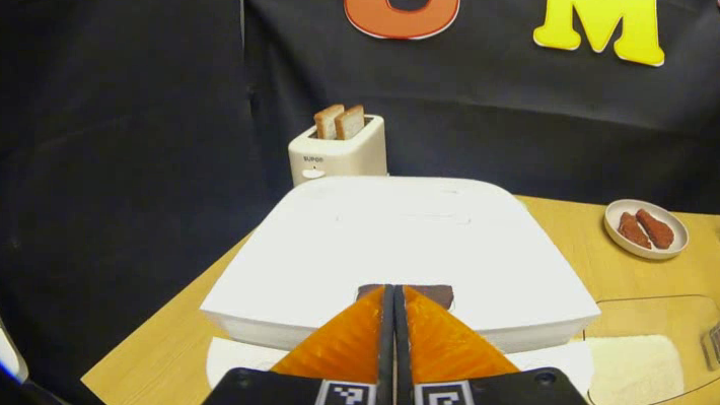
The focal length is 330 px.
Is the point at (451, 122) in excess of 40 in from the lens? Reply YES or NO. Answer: NO.
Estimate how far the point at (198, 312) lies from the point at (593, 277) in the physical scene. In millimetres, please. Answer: The distance is about 564 mm.
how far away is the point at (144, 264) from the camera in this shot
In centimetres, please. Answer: Its depth is about 71.8 cm.
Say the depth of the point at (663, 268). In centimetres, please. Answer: 34.6 cm or so.
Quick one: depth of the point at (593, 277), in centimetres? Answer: Maybe 37.8 cm.
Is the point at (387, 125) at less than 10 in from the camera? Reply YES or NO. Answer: NO.
